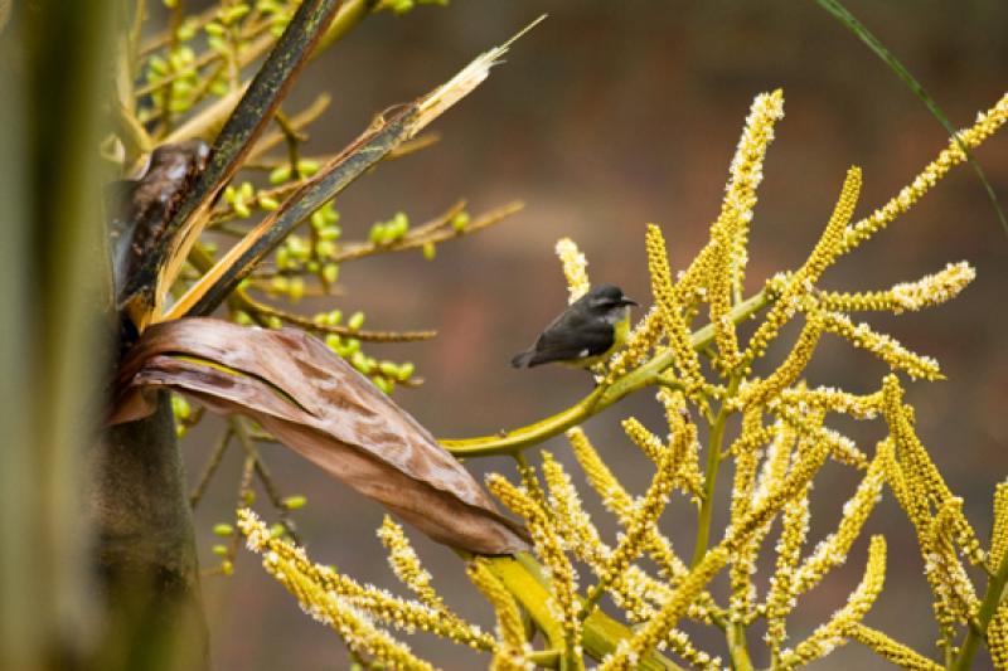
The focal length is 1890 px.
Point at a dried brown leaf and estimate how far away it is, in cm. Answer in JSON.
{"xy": [319, 421], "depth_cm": 124.5}
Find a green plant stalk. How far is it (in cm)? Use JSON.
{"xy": [595, 398], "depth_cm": 137.7}
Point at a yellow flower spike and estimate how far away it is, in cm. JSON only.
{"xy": [736, 200], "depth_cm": 131.1}
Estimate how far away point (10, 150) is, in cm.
89.9
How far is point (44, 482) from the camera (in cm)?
88.0
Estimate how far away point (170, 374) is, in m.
1.221
